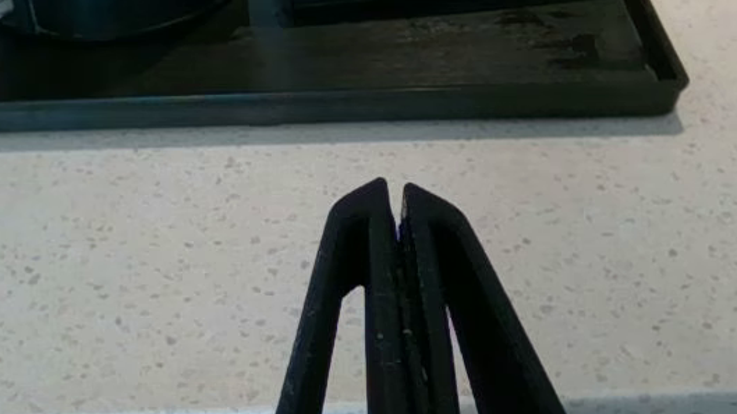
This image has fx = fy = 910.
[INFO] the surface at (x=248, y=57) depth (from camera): 43.4 centimetres
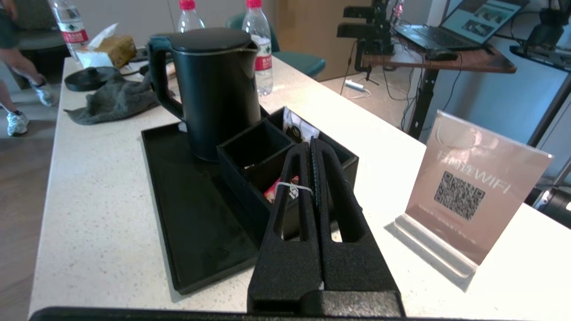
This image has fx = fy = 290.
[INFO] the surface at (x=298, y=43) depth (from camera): 241.1 centimetres
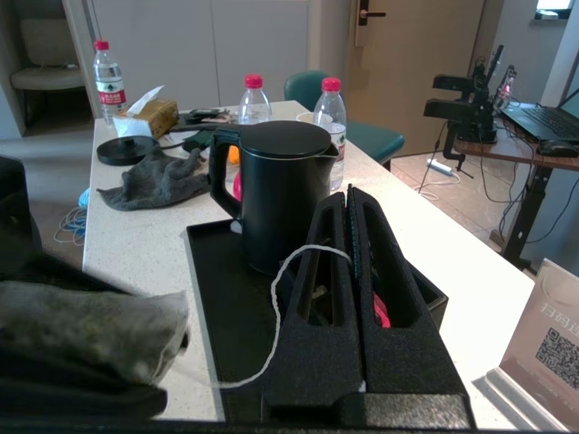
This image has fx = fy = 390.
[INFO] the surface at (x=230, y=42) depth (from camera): 199.5 centimetres
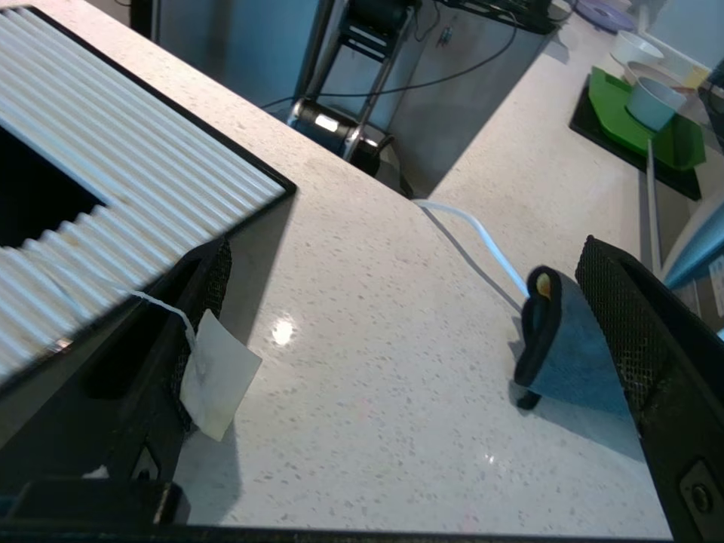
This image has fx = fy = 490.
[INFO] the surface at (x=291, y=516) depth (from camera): 23.8 centimetres
